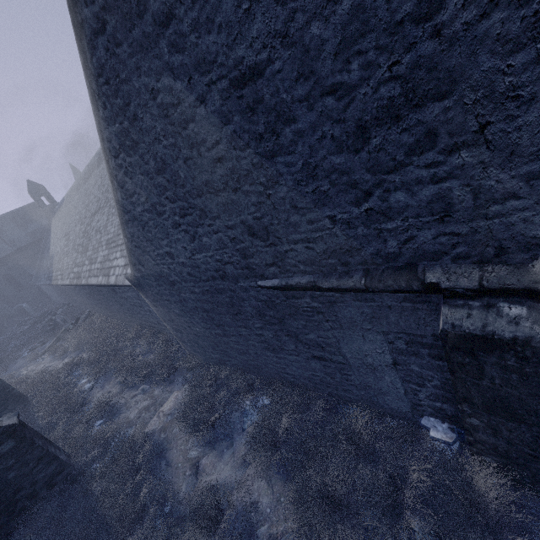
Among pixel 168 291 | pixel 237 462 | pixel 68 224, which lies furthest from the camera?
pixel 68 224

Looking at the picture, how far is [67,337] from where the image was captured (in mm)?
16594

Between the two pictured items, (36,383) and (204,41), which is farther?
(36,383)

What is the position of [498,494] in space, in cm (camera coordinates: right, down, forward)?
(245, 240, 290)

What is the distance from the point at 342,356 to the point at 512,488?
2.24 m

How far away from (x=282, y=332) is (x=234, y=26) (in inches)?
152

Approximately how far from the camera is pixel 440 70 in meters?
1.67

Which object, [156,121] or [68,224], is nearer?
[156,121]

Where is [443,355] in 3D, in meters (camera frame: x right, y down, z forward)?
(1.98, 0.98, 3.08)

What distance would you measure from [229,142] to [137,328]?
11266 mm

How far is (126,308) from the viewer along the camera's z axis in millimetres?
11484

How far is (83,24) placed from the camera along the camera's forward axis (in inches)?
117

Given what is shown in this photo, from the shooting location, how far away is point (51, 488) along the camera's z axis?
5969 mm

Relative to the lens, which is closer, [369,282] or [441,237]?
[441,237]

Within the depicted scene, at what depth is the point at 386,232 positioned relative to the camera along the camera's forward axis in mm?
2527

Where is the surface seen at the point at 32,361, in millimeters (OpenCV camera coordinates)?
(-14006, 5399, 15922)

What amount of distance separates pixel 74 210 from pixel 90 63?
22.4 metres

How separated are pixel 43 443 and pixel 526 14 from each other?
9.41 metres

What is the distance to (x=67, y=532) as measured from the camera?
4930 mm

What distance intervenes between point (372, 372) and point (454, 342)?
5.47ft

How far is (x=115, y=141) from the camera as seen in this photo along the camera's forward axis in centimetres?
390

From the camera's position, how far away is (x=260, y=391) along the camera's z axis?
5.86 meters

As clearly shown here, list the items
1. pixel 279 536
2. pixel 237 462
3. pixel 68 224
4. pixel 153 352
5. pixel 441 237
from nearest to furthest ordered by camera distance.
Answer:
pixel 441 237 < pixel 279 536 < pixel 237 462 < pixel 153 352 < pixel 68 224
